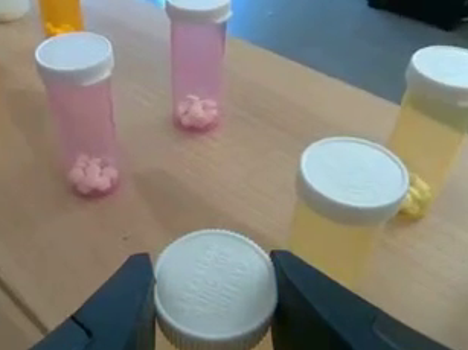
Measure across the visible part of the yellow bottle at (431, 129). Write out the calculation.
Real span ≈ 2.3 cm
Edges: (398, 112), (460, 144)
Apparent span = √((460 - 398)² + (144 - 112)²) = 70 px
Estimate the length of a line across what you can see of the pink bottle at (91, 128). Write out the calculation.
Real span ≈ 6.4 cm
Edges: (68, 34), (108, 192)
Apparent span = √((108 - 68)² + (192 - 34)²) = 163 px
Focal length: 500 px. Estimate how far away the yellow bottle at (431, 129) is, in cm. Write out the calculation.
Distance = focal length × real span / apparent span = 500 × 2.3 / 70 = 16.4 cm
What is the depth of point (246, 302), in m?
0.091
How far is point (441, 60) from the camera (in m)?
0.159
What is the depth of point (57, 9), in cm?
27.1
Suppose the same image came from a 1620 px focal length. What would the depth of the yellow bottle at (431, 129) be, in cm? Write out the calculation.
Distance = focal length × real span / apparent span = 1620 × 2.3 / 70 = 53.2 cm
